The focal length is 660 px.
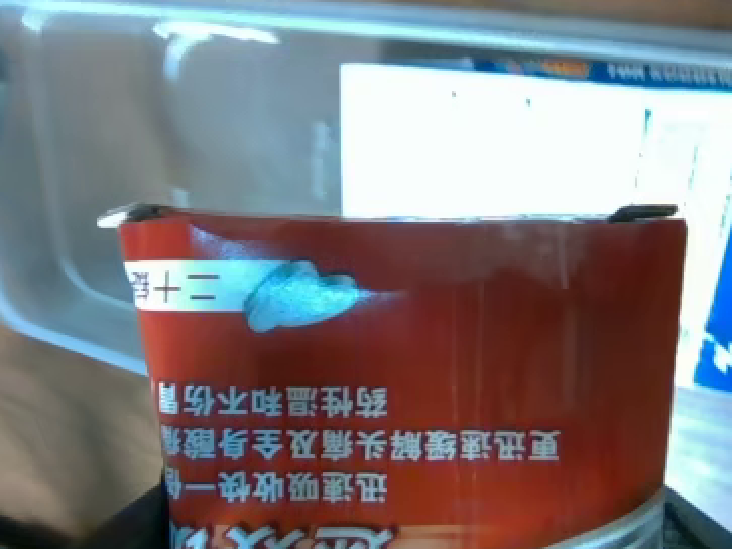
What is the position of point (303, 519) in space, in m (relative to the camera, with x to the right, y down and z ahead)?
(-0.007, 0.028, 0.075)

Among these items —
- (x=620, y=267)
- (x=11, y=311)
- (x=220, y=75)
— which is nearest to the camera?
(x=620, y=267)

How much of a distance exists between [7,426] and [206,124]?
31.5 cm

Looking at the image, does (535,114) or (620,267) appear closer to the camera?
(620,267)

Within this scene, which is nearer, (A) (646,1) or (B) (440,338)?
(B) (440,338)

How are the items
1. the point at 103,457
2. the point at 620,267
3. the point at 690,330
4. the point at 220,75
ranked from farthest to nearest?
1. the point at 103,457
2. the point at 220,75
3. the point at 690,330
4. the point at 620,267

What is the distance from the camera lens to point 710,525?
0.075 m

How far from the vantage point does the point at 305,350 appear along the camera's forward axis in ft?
0.238

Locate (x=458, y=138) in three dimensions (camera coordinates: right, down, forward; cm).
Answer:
(3.4, -4.9, 23.5)

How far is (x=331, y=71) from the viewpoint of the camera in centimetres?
28.2

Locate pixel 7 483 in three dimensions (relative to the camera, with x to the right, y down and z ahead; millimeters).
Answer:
(-278, 163, 523)

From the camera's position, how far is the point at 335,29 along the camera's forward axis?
27.6 cm

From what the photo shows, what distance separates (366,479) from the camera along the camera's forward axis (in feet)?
0.244

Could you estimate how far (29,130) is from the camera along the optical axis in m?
0.267

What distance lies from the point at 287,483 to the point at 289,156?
9.70 inches

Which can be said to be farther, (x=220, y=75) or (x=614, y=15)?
(x=220, y=75)

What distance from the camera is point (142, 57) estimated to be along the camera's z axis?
327mm

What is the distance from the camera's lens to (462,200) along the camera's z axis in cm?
24.3

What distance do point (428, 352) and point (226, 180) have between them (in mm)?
272

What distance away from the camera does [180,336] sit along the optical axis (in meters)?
0.074

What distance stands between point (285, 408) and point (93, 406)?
40.9cm

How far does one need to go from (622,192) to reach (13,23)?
224mm
